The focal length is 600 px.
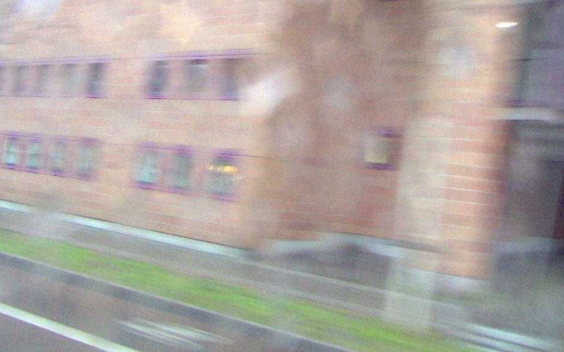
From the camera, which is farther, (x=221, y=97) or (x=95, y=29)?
(x=95, y=29)

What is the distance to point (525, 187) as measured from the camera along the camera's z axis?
1657cm

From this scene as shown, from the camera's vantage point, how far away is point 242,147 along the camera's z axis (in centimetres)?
1238

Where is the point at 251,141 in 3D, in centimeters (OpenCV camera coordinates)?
(-59, -67, 1225)

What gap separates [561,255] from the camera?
17044 millimetres

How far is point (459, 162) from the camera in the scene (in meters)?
9.71

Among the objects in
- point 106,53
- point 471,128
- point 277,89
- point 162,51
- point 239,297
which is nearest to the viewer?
point 239,297

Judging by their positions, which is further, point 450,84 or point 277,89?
point 277,89

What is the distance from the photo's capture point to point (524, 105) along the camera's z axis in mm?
13570

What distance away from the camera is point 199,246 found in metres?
13.0

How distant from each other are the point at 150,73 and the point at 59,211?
457cm

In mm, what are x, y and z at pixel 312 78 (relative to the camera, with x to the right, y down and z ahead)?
(685, -2050, 13265)

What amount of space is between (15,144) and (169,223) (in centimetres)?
736

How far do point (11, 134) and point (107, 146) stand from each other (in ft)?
14.7

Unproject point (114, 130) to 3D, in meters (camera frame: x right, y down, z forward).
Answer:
(-4.02, -1.04, 15.18)

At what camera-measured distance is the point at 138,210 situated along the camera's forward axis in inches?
564

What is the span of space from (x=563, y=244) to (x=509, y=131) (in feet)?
16.4

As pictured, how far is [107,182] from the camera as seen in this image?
15163mm

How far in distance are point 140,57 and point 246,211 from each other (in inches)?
196

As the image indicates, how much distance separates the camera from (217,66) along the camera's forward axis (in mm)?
13110

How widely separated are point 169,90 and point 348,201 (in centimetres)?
489

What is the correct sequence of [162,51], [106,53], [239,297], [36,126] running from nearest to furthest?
[239,297], [162,51], [106,53], [36,126]

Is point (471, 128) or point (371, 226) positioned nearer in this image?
point (471, 128)
